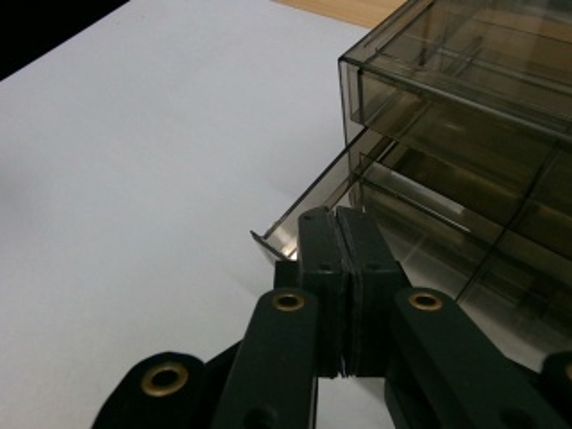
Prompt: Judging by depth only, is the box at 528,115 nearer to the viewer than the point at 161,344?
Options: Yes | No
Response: Yes

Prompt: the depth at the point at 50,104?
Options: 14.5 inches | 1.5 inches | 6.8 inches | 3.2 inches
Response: 14.5 inches

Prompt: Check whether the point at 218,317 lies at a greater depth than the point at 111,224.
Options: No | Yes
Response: No

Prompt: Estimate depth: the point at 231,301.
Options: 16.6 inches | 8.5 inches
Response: 8.5 inches

